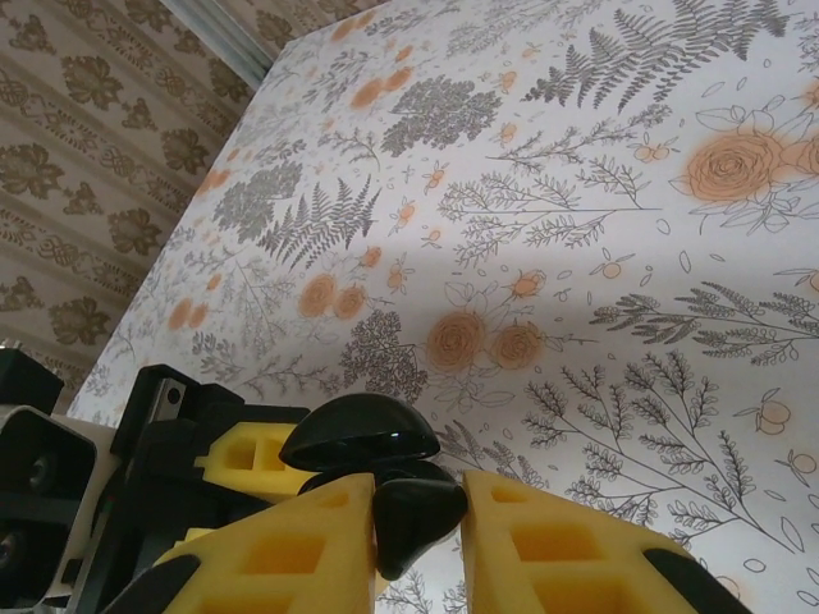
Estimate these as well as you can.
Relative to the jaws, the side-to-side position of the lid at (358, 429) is 0.6 inches left.
